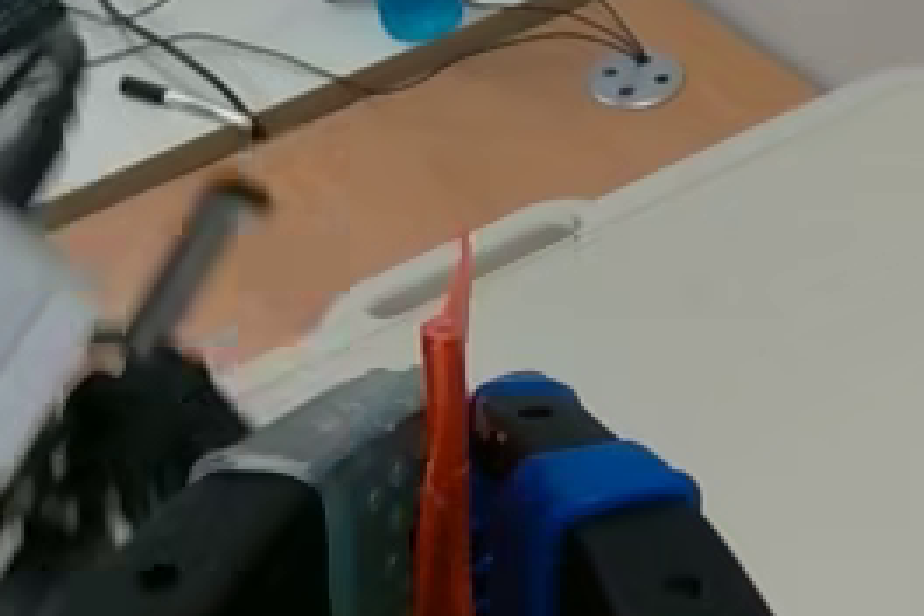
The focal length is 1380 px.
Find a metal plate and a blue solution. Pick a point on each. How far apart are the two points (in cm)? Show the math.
Metal plate: at (631, 85), depth ≈ 106.2 cm
Blue solution: at (421, 1), depth ≈ 111.4 cm
Gap across the image ≈ 18.8 cm
Depth gap = 111.4 − 106.2 = 5.2 cm
Distance = √(gap across the image² + depth gap²) = √(18.8² + 5.2²) = 19.5 cm
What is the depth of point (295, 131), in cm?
106.4
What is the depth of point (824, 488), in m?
0.498
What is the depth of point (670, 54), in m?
1.088
